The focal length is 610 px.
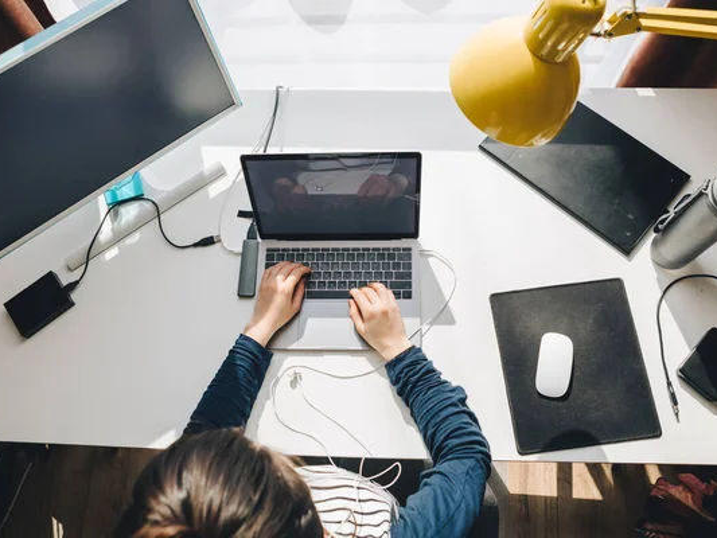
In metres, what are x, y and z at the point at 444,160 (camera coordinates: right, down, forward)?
(0.17, -0.21, 1.20)

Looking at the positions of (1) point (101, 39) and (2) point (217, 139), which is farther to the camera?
(2) point (217, 139)

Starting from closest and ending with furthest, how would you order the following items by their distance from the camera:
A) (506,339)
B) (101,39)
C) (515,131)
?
(515,131) → (101,39) → (506,339)

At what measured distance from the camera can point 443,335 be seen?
1076 millimetres

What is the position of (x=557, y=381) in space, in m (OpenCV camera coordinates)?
(0.33, 0.19, 1.01)

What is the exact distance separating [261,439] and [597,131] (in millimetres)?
866

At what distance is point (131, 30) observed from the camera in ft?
2.97

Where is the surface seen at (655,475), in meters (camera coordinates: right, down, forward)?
(0.76, 0.53, 1.54)

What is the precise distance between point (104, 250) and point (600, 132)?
1.00 meters

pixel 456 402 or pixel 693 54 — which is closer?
pixel 456 402

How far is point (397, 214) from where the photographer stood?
1.07 metres

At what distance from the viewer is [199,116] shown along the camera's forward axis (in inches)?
44.4

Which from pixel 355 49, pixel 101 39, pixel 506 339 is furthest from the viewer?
pixel 355 49

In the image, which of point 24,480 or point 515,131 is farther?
point 24,480

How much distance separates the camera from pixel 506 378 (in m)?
1.04

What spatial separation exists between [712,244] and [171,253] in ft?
3.15

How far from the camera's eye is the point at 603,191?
3.76 ft

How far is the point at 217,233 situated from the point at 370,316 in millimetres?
357

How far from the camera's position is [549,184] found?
116 cm

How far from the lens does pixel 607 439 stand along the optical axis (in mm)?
982

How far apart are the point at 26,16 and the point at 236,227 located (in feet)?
2.02

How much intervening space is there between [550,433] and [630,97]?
71 centimetres

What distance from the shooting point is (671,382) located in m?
1.01
